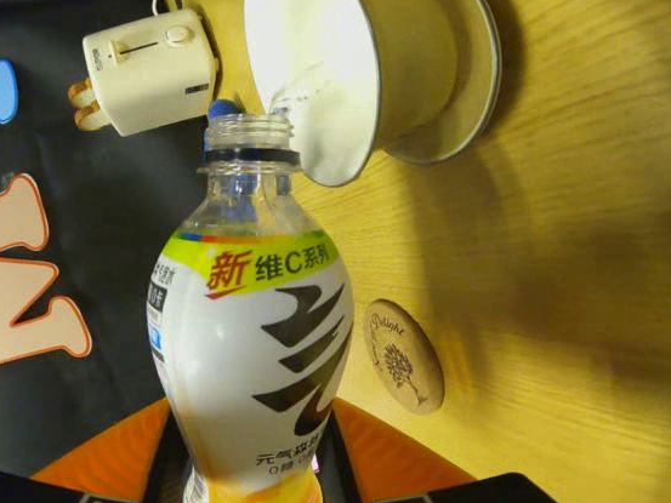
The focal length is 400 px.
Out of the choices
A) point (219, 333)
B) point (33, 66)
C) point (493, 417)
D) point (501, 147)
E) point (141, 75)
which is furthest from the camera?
point (33, 66)

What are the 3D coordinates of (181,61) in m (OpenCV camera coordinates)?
(-0.164, -0.248, 0.366)

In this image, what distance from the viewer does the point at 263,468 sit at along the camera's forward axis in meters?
0.10

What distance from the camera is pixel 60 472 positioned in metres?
0.07

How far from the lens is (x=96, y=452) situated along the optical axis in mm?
80

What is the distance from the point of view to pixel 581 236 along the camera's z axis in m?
0.12

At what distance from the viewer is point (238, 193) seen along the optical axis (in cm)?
9.7

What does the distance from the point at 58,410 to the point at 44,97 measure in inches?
26.19

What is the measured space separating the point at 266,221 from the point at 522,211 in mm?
101

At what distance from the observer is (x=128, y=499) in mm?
62

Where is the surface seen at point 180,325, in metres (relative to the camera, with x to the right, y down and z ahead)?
(-0.036, 0.020, 0.085)

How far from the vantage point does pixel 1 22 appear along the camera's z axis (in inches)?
16.00

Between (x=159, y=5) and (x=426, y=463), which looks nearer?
(x=426, y=463)

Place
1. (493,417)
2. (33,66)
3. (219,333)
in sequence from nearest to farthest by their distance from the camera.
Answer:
(219,333) → (493,417) → (33,66)

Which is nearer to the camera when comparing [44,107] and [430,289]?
[430,289]

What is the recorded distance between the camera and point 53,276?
1.723 ft

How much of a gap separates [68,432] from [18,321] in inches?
10.04

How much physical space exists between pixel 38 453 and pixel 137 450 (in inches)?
29.05

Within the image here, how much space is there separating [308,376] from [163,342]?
0.04 m

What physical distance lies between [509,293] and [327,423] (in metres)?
0.10

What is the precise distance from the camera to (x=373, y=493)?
0.08 meters

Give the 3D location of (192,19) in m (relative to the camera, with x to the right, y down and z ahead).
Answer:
(-0.155, -0.318, 0.364)

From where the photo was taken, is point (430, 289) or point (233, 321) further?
point (430, 289)
